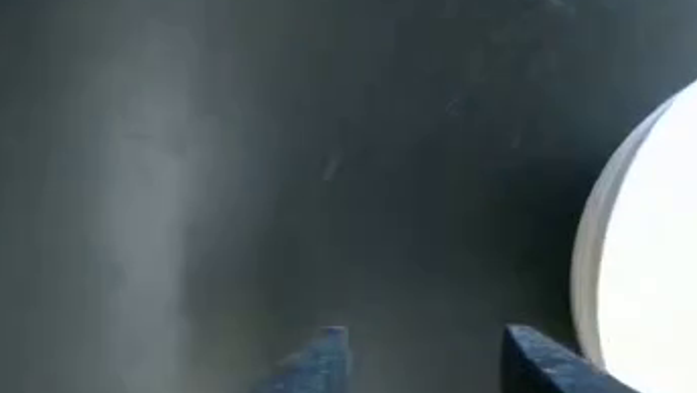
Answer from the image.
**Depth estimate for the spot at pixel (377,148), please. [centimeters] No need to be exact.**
25 cm.

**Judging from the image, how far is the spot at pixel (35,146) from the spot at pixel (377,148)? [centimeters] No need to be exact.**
12 cm.

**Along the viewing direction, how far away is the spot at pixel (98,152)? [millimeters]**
237 mm.

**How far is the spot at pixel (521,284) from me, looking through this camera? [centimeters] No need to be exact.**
25 cm.

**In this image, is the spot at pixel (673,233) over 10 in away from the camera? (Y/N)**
N.

